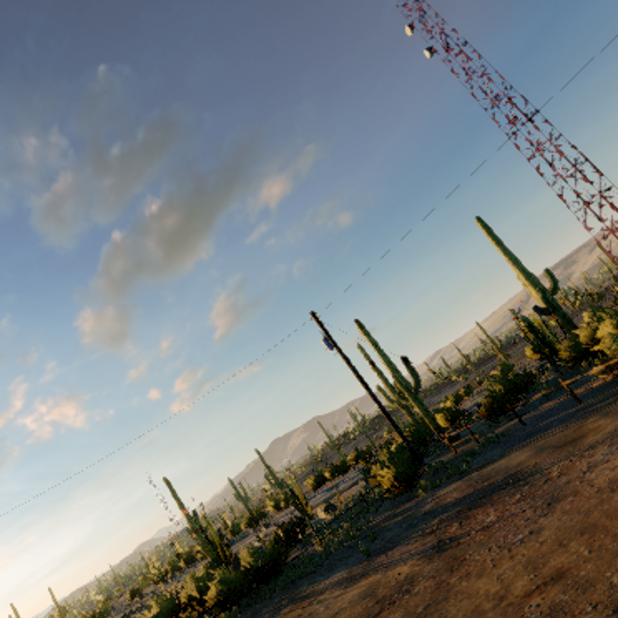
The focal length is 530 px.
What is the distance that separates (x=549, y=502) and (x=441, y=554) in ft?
7.83

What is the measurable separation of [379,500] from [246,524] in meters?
53.7

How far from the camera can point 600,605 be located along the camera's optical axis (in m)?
5.84

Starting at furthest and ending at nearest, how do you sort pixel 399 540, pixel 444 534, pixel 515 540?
pixel 399 540, pixel 444 534, pixel 515 540

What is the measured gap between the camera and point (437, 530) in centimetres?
1322

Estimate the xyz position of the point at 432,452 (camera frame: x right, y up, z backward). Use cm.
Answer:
(616, -775, -2805)

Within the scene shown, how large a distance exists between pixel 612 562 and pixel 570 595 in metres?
0.71

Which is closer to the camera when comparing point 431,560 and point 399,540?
point 431,560

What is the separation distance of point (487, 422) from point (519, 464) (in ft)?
44.8

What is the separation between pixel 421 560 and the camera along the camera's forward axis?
1140 cm

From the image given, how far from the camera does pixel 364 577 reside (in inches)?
500

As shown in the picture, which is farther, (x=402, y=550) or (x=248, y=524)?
(x=248, y=524)

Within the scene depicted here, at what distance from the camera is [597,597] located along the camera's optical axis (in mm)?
6057

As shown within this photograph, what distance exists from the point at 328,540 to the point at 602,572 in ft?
49.8

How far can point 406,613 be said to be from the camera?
8849 millimetres

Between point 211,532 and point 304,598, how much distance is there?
1788cm

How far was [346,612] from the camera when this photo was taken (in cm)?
1080

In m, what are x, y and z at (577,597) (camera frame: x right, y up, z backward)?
(3.03, -3.39, -6.28)

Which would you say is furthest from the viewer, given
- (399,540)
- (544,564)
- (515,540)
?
(399,540)

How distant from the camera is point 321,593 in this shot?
13.5 metres

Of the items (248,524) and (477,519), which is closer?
(477,519)

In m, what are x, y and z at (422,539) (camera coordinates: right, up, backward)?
(2.76, -5.90, -13.26)

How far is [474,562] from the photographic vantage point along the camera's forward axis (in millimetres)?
9470
